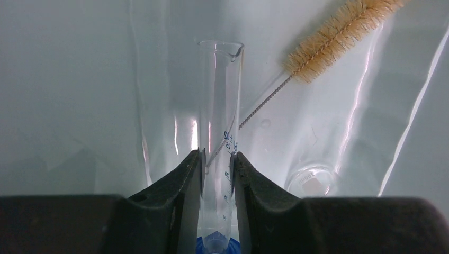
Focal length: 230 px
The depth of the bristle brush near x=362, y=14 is 0.149 meters.
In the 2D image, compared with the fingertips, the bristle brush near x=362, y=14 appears higher.
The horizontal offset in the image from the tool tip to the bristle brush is 0.096 meters to the right.
